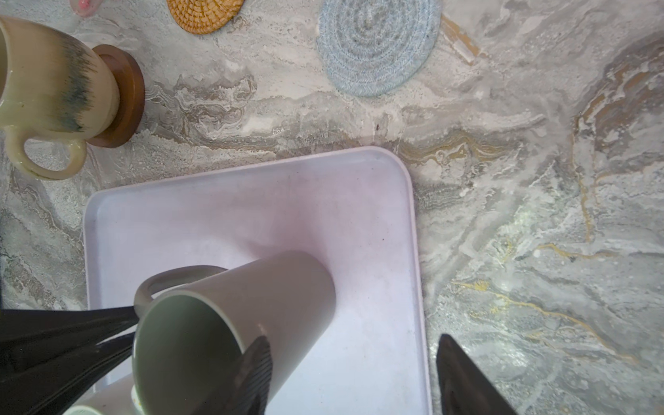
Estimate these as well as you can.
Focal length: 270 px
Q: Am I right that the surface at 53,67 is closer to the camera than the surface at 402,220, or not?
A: No.
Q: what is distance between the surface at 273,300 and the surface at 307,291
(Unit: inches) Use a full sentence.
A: The 3D distance between the surface at 273,300 and the surface at 307,291 comes to 1.4 inches.
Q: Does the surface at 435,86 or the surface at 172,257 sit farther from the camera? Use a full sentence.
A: Of the surface at 435,86 and the surface at 172,257, the more distant from the viewpoint is the surface at 172,257.
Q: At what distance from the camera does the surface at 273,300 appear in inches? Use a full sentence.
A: The surface at 273,300 sits 6.6 inches from the camera.
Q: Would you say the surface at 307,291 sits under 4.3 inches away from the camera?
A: No.
